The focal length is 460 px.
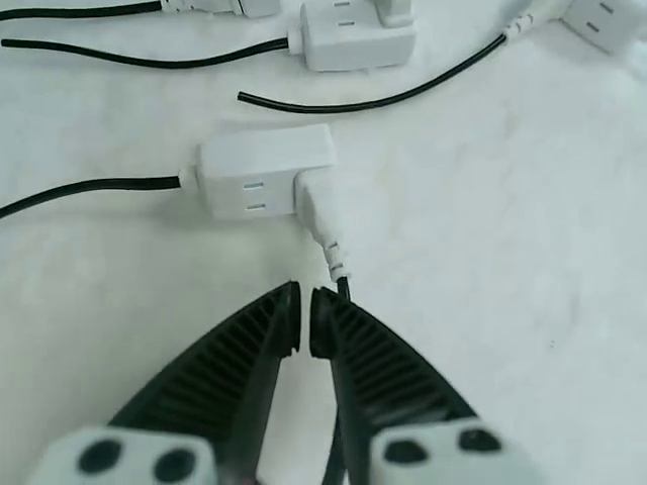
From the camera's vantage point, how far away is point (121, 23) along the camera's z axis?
230 millimetres

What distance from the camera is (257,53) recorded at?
0.211 m

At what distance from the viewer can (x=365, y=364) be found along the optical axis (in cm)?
10.0

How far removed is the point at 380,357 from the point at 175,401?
0.044m

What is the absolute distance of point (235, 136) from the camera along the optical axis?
0.162 m

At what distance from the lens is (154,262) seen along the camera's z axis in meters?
0.178

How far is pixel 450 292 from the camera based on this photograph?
0.172 meters

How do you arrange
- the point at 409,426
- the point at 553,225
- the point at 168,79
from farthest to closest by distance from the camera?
the point at 168,79, the point at 553,225, the point at 409,426

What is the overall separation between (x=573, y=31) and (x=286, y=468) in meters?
0.233

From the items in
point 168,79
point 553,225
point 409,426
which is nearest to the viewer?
point 409,426

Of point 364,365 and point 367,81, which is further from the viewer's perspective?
point 367,81

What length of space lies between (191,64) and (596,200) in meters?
0.185

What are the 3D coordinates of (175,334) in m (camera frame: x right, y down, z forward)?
(-0.052, 0.036, 0.167)

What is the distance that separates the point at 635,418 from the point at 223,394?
0.475 feet

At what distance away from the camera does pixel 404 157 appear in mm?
196

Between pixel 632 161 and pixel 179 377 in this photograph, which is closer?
pixel 179 377

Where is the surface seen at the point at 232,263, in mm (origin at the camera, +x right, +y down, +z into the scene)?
(-33, 10, 178)

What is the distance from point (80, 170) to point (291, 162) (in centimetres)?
9.9

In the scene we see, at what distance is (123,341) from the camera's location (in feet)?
0.546

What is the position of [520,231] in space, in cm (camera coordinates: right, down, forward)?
(8.0, -0.2, 18.2)

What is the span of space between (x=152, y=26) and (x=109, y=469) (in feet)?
0.713

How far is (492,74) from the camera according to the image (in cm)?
21.3

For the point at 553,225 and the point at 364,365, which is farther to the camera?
the point at 553,225
